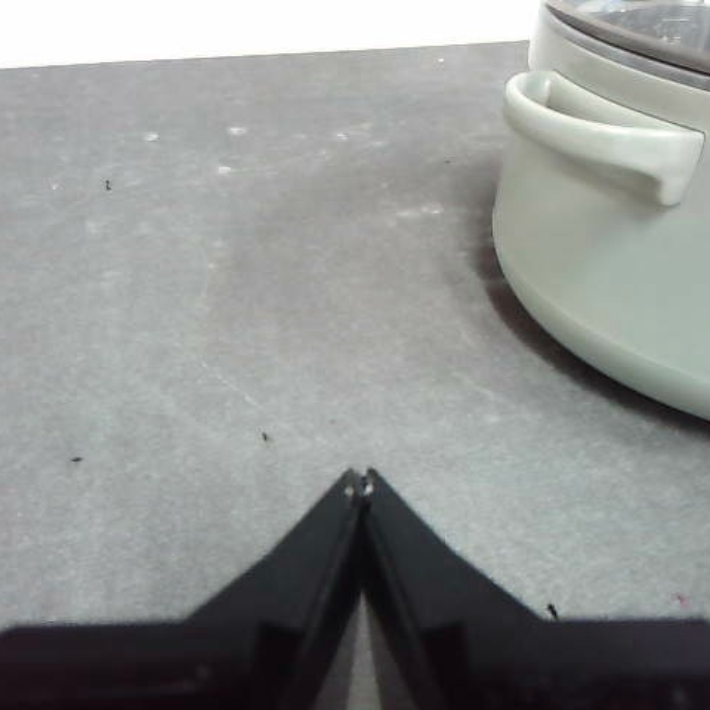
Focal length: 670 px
The pot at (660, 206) — how far ahead of the fingertips along the approach axis, in mm?
=> Roughly 108 millimeters.
Is the pot to your left, gripper-wise? Return a boolean.
=> False
What is the vertical displacement of the pot from the gripper axis in the gripper frame, in mm?
=> Up 40 millimeters.
